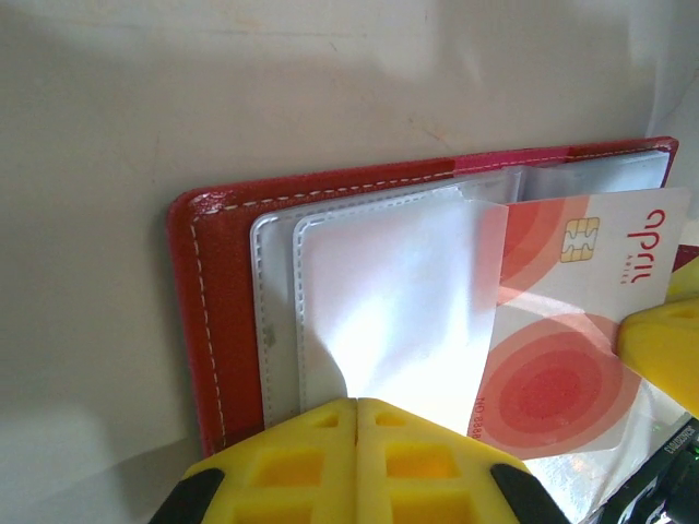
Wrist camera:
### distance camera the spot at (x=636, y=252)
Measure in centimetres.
11

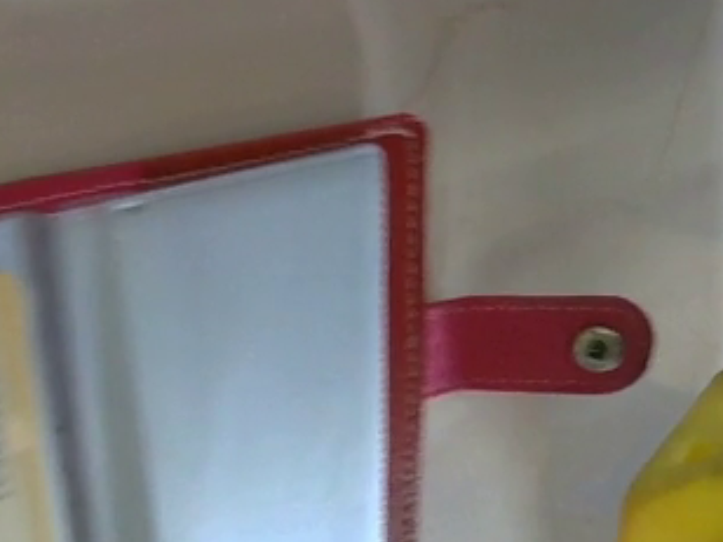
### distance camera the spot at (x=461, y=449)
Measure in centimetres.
21

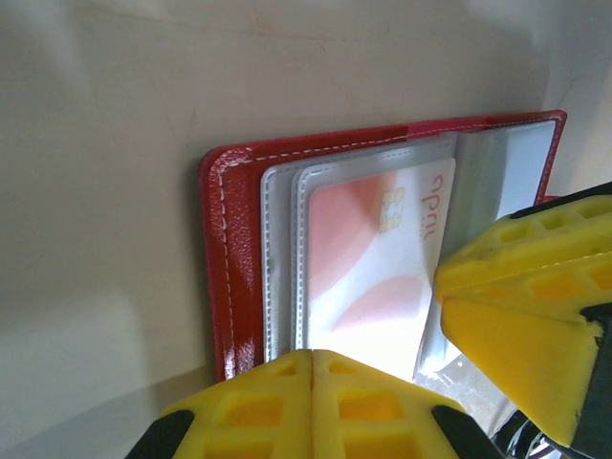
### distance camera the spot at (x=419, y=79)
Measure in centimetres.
10

